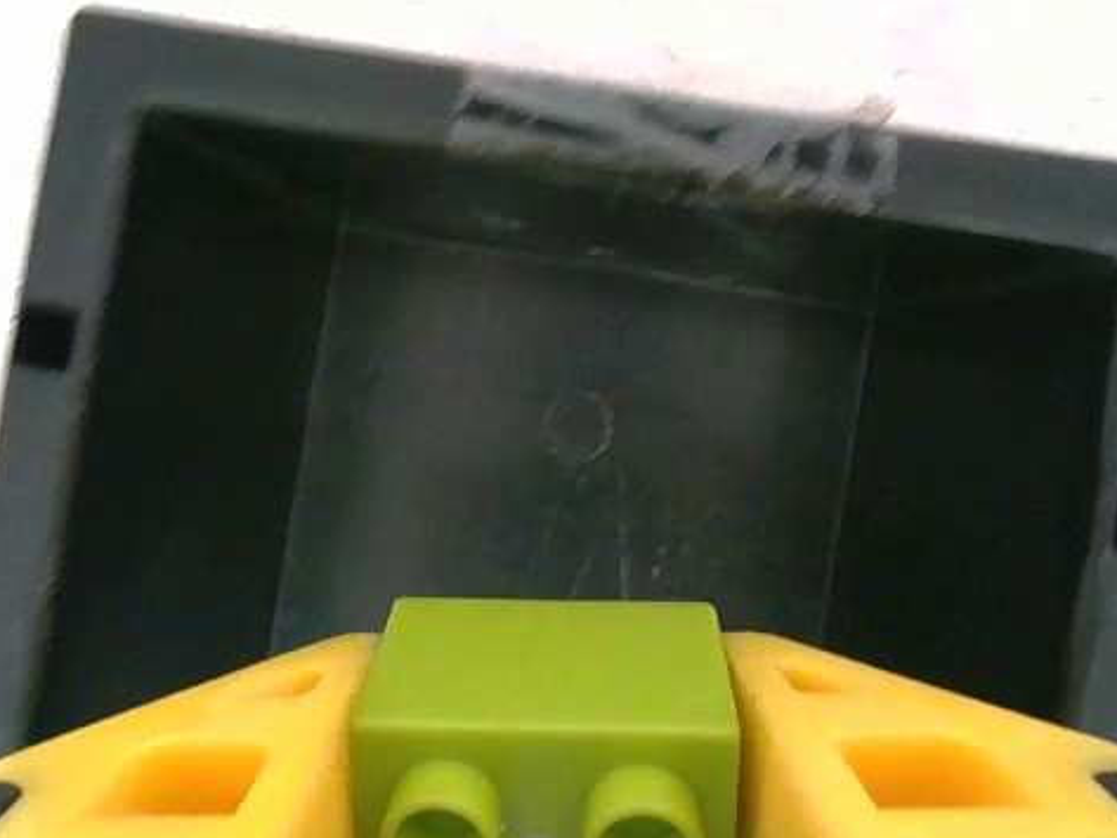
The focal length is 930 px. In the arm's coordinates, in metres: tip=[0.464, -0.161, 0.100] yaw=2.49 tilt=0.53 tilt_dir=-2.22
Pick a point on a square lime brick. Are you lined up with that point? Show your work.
Square lime brick: at (560, 737)
Spot straight below the gripper: (551, 684)
Gap right in the picture ~ 0.000 m
Gap up in the picture ~ 0.003 m
Picture right, in the arm's axes = (cos(yaw), sin(yaw)) = (cos(2.49), sin(2.49)) = (-0.795, 0.606)
Picture up, in the arm's axes = (-sin(yaw), cos(yaw)) = (-0.606, -0.795)
Move = gap right * picture right + gap up * picture up = 0.000 * (-0.795, 0.606) + 0.003 * (-0.606, -0.795) = (-0.002, -0.002) m
Target = tip + move = (0.464, -0.161) + (-0.002, -0.002) = (0.462, -0.163) m
Length of the move = sqrt((-0.002)**2 + (-0.002)**2) = 0.003 m
Lined up (within 0.02 m)? 0.003 < 0.02, so yes
